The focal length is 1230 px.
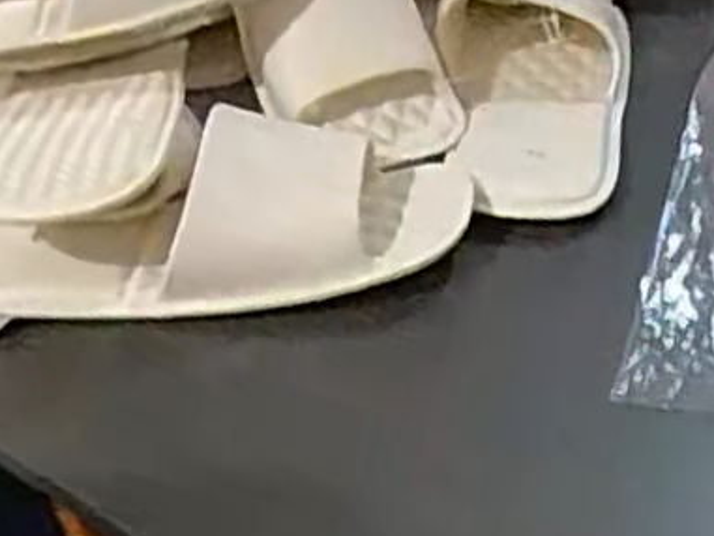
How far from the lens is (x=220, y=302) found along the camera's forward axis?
1.881ft

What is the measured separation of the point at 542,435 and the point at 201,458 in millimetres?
150

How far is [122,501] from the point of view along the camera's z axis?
54.3cm

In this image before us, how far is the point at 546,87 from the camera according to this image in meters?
0.724

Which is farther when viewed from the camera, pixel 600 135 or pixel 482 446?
pixel 600 135

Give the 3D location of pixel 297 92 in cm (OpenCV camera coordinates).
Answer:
(-3.3, -9.9, 70.6)

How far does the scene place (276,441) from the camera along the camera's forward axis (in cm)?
54.3

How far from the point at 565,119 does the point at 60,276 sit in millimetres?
284

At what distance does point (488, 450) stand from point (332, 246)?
137 millimetres

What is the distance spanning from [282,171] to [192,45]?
7.33 inches

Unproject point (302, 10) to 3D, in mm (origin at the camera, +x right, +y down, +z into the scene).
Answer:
(-30, -145, 705)

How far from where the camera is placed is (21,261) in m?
0.605

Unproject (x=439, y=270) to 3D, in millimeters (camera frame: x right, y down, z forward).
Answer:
(38, 1, 566)

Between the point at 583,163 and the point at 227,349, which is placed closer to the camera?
the point at 227,349

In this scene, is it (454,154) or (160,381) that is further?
(454,154)

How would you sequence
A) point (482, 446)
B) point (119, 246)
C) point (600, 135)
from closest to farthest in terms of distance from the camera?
point (482, 446)
point (119, 246)
point (600, 135)

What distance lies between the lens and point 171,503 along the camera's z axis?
0.541 meters

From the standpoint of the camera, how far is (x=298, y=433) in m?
0.541

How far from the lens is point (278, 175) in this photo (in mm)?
619

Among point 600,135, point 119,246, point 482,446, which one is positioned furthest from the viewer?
point 600,135

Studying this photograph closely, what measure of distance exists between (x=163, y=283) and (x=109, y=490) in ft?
0.334

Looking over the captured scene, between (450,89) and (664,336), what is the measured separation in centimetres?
21.5

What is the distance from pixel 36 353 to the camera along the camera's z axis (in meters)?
0.584
